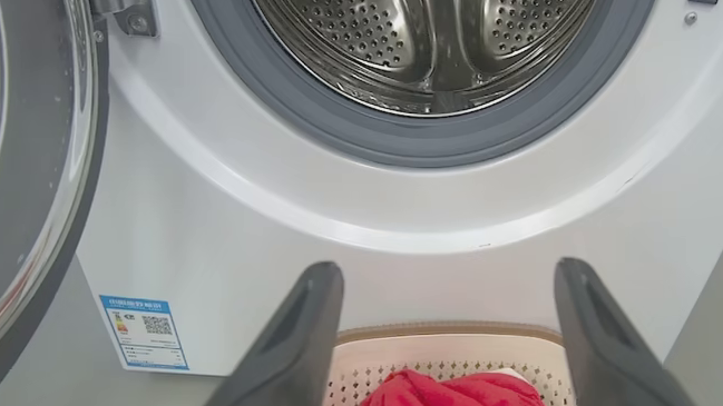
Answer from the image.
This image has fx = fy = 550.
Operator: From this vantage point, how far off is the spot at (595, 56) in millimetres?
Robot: 394 mm.
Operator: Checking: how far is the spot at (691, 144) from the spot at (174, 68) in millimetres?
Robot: 415 mm.
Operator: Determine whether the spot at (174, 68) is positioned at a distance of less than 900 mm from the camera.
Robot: Yes.
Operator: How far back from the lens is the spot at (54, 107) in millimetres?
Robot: 284 mm.
